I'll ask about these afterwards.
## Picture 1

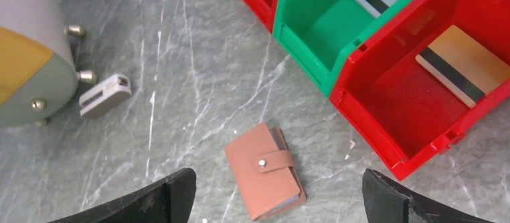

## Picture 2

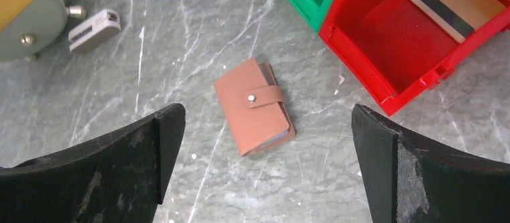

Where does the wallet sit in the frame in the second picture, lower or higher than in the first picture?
higher
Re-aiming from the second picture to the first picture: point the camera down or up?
up
